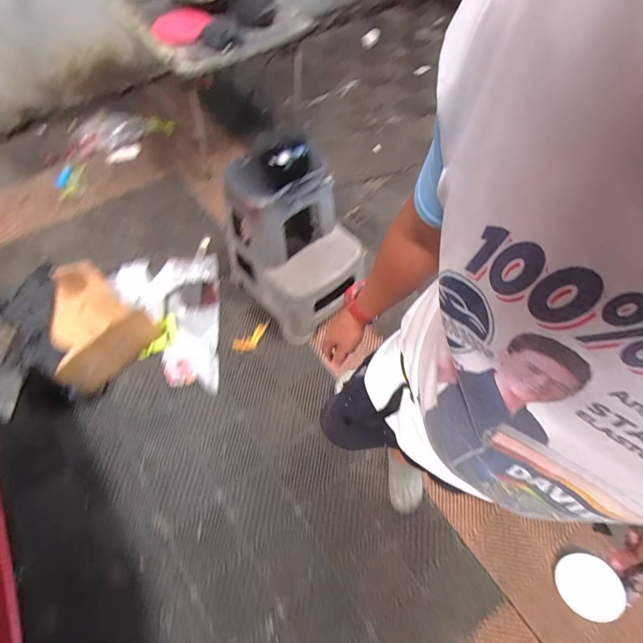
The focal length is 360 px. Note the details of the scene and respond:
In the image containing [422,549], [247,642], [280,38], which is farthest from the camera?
[280,38]

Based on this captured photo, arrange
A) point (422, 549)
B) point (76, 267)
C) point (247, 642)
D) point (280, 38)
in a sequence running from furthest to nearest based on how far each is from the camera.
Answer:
point (280, 38) → point (76, 267) → point (422, 549) → point (247, 642)

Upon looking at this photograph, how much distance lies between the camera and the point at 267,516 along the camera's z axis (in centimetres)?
125.8

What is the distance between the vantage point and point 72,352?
1.330m

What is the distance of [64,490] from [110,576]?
314 mm

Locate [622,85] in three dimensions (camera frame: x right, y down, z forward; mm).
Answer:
(137, -107, 164)

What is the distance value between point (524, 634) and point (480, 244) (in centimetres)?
144.7

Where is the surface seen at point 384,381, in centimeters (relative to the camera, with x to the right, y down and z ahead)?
(10.1, 9.6, 57.5)

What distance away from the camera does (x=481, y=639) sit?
44.01 inches

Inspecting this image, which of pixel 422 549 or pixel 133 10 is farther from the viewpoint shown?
pixel 133 10

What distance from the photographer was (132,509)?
4.092ft

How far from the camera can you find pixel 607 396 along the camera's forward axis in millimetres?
224

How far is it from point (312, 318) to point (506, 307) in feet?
4.003

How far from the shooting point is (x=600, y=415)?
23.7 centimetres

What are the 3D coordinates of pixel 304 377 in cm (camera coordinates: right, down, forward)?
(-6.9, 22.9, 148.4)

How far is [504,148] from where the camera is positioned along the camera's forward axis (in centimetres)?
21.3

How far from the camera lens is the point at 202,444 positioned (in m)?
1.338

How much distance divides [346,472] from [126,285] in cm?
119.2

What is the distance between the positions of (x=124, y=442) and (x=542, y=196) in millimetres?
1510

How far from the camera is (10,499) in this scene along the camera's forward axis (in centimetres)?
111.1

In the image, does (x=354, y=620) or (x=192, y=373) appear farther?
(x=192, y=373)
